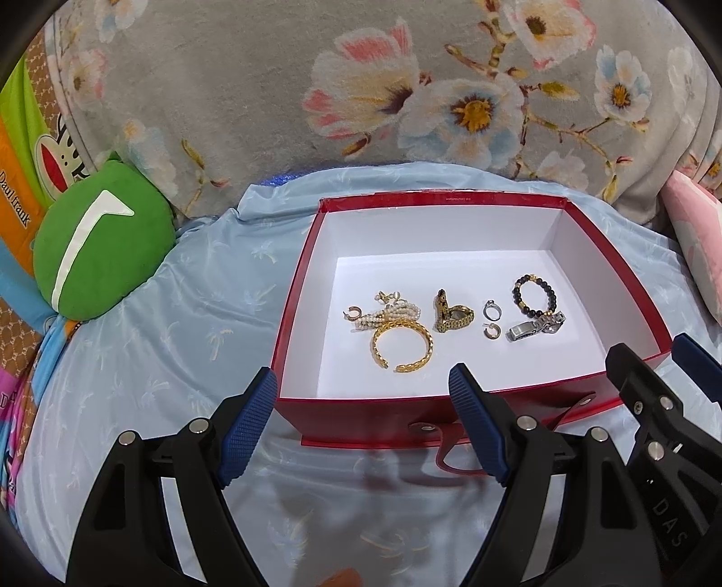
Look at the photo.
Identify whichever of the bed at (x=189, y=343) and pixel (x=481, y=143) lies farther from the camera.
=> pixel (x=481, y=143)
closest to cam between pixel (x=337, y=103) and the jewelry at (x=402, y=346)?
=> the jewelry at (x=402, y=346)
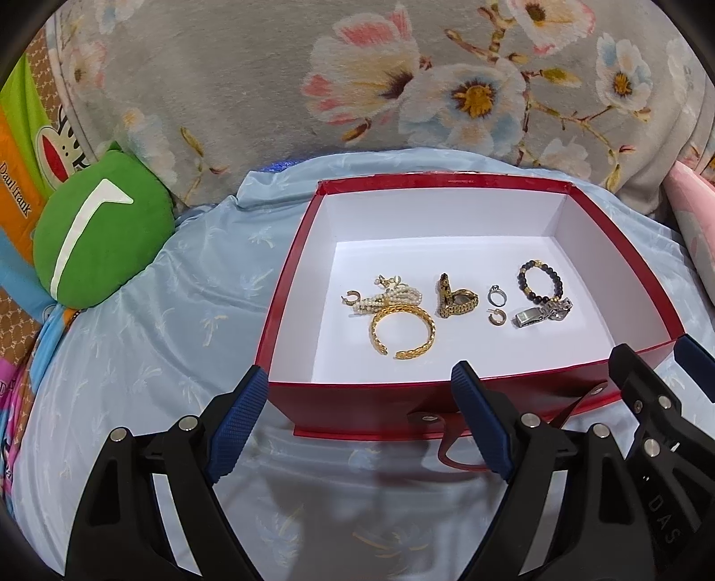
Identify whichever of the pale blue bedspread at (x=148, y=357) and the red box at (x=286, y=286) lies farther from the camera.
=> the pale blue bedspread
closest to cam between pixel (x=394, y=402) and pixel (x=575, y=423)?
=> pixel (x=394, y=402)
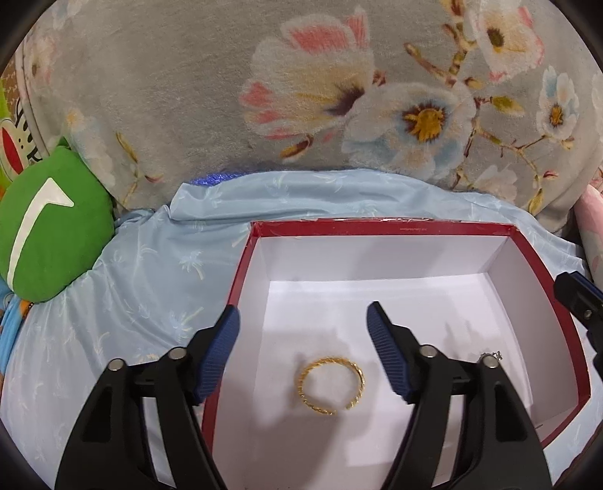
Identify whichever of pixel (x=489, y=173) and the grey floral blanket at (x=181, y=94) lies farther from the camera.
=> pixel (x=489, y=173)
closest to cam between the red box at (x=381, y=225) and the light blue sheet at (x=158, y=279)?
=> the red box
